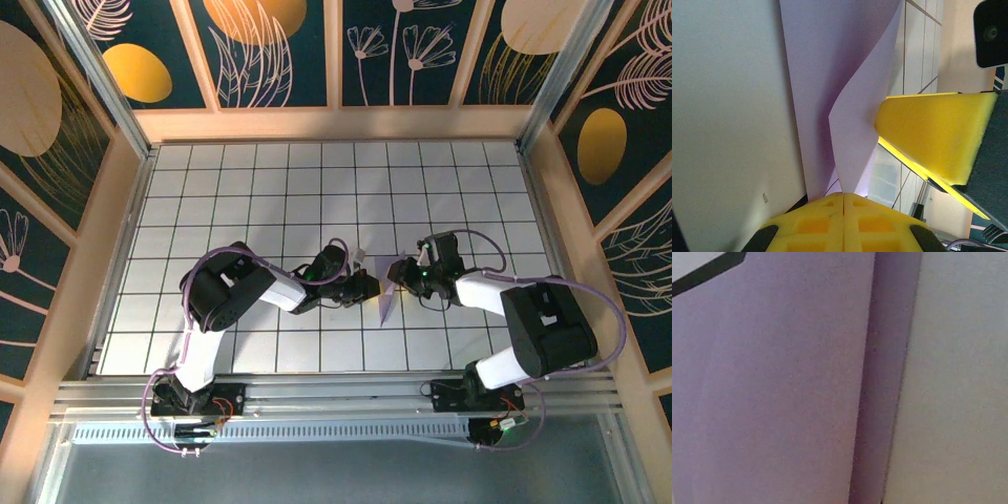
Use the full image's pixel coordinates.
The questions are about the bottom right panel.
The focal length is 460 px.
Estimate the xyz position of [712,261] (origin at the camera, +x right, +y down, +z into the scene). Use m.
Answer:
(-0.029, -0.027, 0.106)

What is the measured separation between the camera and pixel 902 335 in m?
0.084

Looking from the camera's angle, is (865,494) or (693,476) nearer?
(865,494)

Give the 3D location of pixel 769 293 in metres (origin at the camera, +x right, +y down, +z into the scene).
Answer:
(-0.014, -0.016, 0.090)

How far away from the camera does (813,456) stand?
0.090 m

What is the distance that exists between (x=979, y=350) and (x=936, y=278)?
0.014 m

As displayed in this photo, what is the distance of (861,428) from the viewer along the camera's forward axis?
8.8 centimetres

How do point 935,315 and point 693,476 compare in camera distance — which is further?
point 693,476

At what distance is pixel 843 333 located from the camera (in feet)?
0.279

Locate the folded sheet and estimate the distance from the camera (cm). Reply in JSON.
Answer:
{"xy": [783, 434], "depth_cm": 9.4}

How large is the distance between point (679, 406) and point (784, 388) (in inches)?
1.58

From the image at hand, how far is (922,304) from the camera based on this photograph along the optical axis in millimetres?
82

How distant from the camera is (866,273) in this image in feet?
0.267

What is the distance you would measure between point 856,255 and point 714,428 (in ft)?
0.162

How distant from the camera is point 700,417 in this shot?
0.357ft

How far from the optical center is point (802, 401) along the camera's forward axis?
91 mm
